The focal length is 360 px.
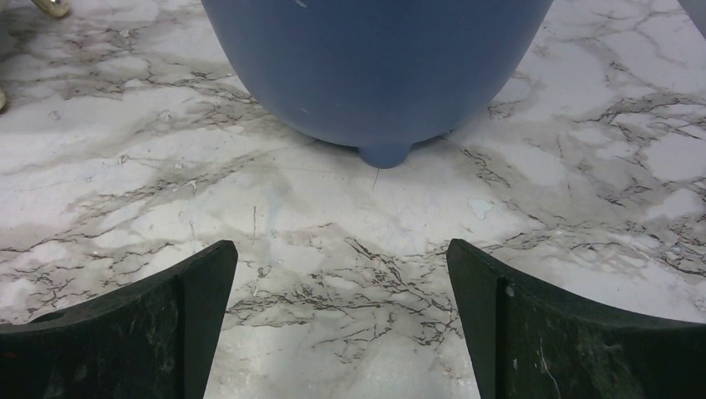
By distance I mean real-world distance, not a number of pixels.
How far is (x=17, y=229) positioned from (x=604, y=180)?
0.378m

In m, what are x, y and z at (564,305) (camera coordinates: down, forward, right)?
(0.023, 0.079, 0.046)

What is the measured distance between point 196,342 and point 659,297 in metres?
0.234

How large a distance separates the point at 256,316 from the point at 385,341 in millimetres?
70

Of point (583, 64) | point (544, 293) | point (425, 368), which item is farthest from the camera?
point (583, 64)

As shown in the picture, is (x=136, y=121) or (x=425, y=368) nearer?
(x=425, y=368)

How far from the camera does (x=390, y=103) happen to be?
0.589ft

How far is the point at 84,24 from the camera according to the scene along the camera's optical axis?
0.332 metres

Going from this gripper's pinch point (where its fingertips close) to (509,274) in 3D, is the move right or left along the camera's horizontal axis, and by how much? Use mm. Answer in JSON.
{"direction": "right", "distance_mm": 50}

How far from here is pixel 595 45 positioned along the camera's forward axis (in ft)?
1.003

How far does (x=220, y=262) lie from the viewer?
13.2 cm

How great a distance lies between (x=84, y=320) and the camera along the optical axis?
0.071 meters

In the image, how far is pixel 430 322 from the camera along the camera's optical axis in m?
0.192

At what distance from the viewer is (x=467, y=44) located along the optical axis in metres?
0.156

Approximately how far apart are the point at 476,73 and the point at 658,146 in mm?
172

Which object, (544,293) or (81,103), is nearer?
(544,293)

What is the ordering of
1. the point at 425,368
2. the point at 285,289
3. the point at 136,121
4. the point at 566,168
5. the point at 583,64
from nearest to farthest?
1. the point at 425,368
2. the point at 285,289
3. the point at 566,168
4. the point at 136,121
5. the point at 583,64

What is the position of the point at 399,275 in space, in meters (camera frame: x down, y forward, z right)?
(0.042, 0.205, 0.025)

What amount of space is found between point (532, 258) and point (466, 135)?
0.320 feet

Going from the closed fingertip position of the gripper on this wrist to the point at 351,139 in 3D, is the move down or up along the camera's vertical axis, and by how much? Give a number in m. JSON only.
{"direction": "up", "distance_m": 0.055}

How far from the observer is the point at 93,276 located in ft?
0.678

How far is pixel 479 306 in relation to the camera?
11.2 cm

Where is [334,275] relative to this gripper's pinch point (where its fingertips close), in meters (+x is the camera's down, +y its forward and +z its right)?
(0.024, 0.056, -0.005)

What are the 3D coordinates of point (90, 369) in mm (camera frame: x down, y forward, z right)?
(32, 68, -50)

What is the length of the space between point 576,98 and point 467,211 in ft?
0.459

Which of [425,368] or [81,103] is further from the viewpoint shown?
[81,103]

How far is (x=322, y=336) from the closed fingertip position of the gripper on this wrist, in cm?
6.6
